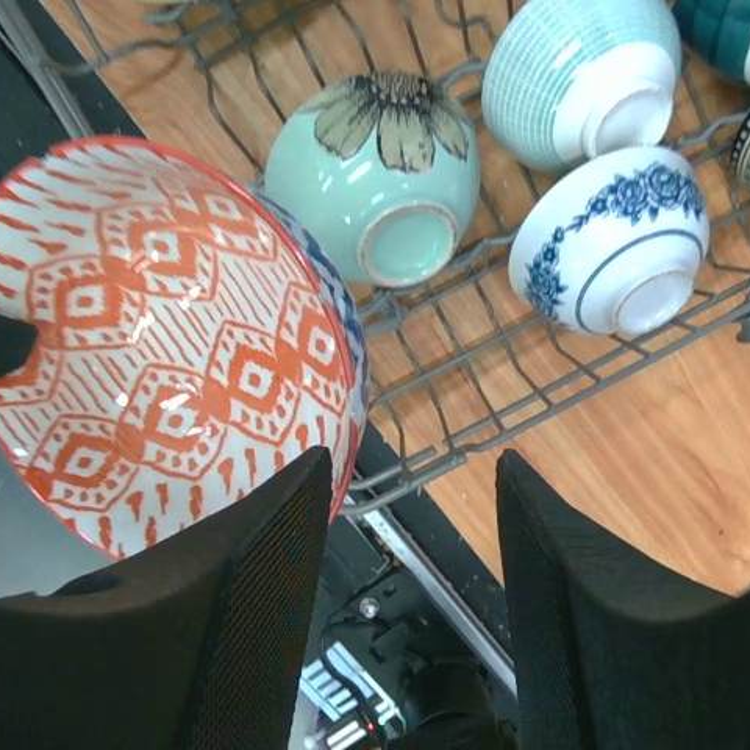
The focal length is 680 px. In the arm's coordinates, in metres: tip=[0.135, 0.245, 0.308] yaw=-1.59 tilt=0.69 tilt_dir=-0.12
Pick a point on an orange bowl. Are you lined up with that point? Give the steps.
Orange bowl: at (157, 336)
Where the gripper would land if lowered straight down: (392, 319)
Gap right in the image ≈ -0.071 m
Gap up in the image ≈ 0.021 m (measured parallel to the ground, though from here the point appears below the landing spot)
Image right, in the arm's axes = (cos(yaw), sin(yaw)) = (cos(-1.59), sin(-1.59)) = (-0.019, -1.000)
Image up, in the arm's axes = (-sin(yaw), cos(yaw)) = (1.000, -0.019)
Move = gap right × image right + gap up × image up = -0.071 × (-0.019, -1.000) + 0.021 × (1.000, -0.019) = (0.022, 0.071) m
Goal = tip + move = (0.135, 0.245) + (0.022, 0.071) = (0.157, 0.316) m
Length of the move = √(0.022² + 0.071²) = 0.074 m
Lined up (within 0.02 m)? 0.074 ≥ 0.02, so no
